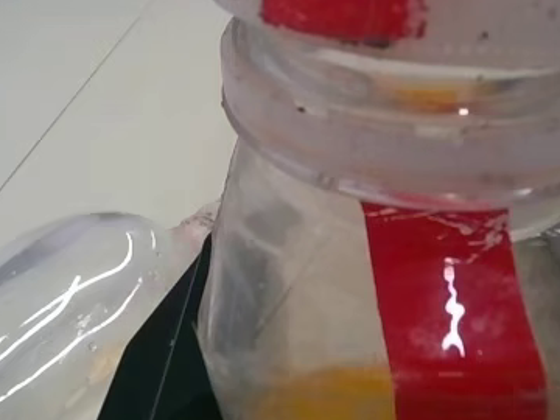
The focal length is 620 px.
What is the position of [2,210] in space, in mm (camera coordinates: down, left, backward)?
(0, 140, -325)

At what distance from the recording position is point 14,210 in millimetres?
323

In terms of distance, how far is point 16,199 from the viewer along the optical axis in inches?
13.01

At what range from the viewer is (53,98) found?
1.365 feet

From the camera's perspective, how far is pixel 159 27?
1.595 feet

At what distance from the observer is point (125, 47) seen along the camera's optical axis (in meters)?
0.464

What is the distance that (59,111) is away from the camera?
0.401m

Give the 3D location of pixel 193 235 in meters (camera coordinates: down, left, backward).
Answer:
(0.009, 0.029, -0.216)

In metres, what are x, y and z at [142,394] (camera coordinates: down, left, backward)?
(0.018, 0.014, -0.064)

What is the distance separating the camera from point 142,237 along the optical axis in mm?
206

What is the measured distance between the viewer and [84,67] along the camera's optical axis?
44.6cm

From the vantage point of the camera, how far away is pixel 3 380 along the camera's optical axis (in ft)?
0.632
